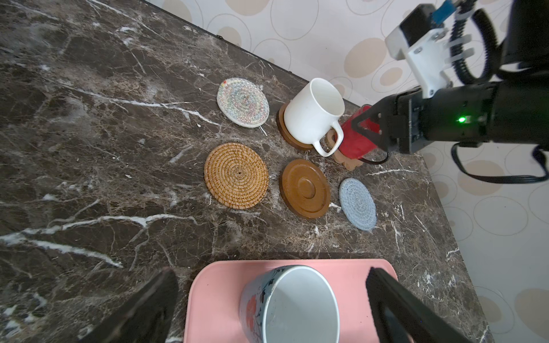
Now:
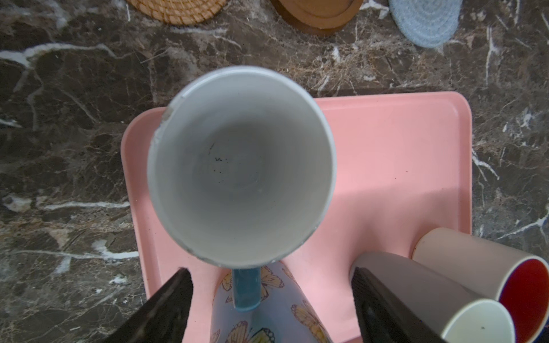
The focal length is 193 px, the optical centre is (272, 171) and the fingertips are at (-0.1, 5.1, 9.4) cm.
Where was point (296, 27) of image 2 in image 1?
[295, 214]
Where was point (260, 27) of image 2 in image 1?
[277, 212]
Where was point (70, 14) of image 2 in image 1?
[179, 199]
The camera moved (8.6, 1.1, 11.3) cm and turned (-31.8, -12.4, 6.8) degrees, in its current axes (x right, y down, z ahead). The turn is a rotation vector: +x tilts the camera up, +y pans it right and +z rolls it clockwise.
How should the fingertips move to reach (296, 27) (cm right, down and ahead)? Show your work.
Same point in image 1: (295, 214)
Lens distortion: small, but non-square pixels can throw off triangulation
Depth: about 19.0 cm
Right of the camera: about 2.4 cm
Down from the camera: about -13.4 cm
From the fingertips = (right, down, depth) - fingertips = (2.4, -13.4, 19.0) - (-0.1, 5.1, 9.4) = (2.5, -18.5, 9.6) cm
Is that point where the fingertips would close? no
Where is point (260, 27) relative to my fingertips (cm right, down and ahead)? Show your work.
Same point in image 1: (277, 212)
Lens distortion: small, but non-square pixels can throw off triangulation
Depth: about 18.4 cm
Right of the camera: about -1.2 cm
Down from the camera: about -13.0 cm
From the fingertips = (right, down, depth) - fingertips = (-1.2, -13.0, 18.4) - (-0.1, 5.1, 9.4) = (-1.1, -18.1, 9.0) cm
Is that point where the fingertips would close? no
